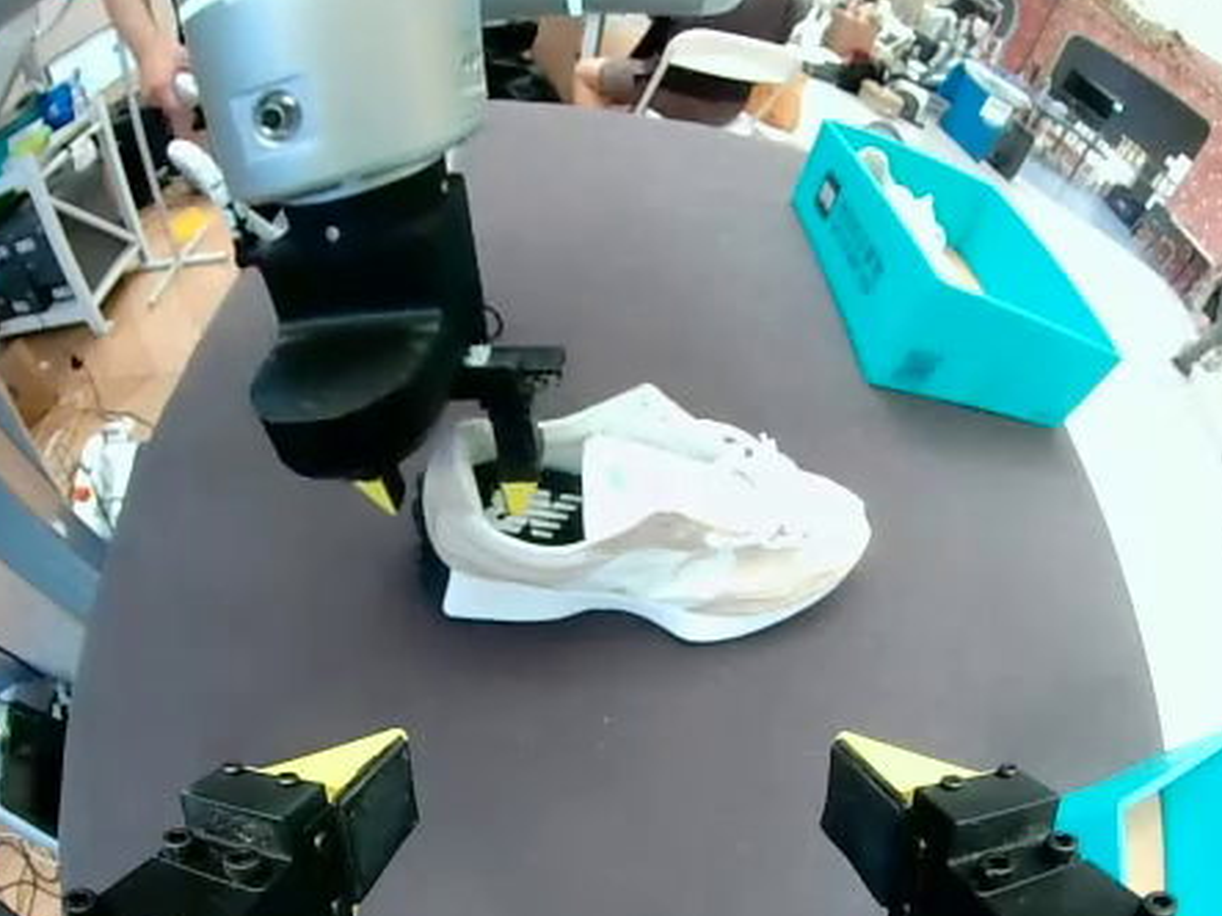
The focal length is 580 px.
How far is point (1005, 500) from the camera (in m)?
0.485
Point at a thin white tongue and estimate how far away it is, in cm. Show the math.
Position in the image: (633, 481)
Opposite edges: (583, 489), (743, 477)
Apparent size = √((743 − 583)² + (489 − 477)²) = 160 px
Actual size ≈ 9.1 cm
Depth = focal length × actual size / apparent size = 580 × 9.1 / 160 = 33.0 cm
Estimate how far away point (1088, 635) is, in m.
0.428
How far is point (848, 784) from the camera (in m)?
0.098
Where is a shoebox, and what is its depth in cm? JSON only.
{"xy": [1013, 349], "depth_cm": 45.6}
